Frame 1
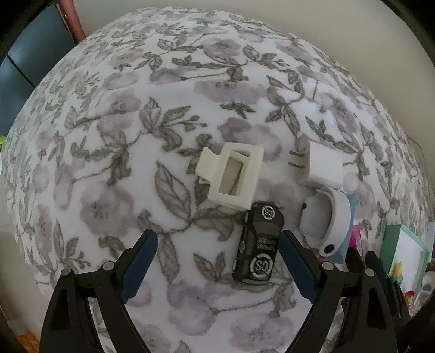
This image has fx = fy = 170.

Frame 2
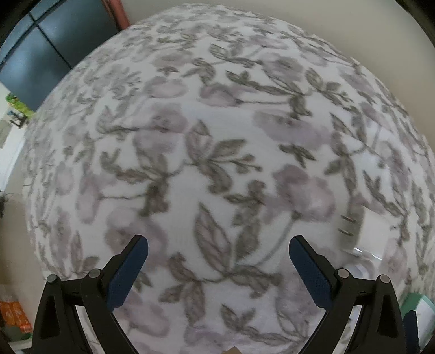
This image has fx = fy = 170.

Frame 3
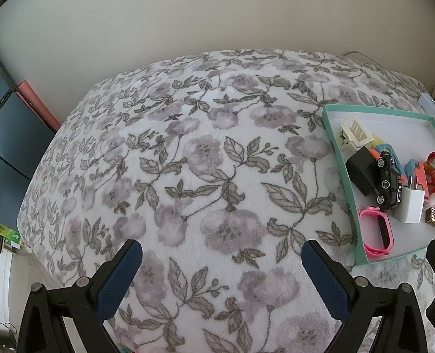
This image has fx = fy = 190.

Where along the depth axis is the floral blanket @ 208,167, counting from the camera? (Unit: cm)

27.6 centimetres

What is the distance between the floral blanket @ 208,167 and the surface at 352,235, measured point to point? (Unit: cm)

21.5 centimetres

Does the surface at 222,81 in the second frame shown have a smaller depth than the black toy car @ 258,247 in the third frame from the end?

no

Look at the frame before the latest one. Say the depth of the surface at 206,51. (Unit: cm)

22.1 centimetres

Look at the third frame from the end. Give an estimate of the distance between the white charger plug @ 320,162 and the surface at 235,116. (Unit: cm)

9.8 centimetres

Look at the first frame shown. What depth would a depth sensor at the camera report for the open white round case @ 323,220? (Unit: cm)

12.8 centimetres

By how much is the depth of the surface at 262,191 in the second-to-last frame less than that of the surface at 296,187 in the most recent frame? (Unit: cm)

8.2 centimetres

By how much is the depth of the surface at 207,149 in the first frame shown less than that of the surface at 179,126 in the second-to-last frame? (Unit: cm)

4.6 centimetres

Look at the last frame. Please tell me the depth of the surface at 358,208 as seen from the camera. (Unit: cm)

18.8 centimetres

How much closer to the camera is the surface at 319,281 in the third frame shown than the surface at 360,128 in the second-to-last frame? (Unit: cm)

7.8 centimetres

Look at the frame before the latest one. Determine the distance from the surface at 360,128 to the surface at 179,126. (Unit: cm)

21.9 centimetres

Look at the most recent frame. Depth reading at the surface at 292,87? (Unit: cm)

32.1 centimetres

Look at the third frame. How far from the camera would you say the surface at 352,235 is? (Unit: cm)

17.8 centimetres

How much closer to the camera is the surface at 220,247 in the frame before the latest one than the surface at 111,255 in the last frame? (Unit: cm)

10.6 centimetres

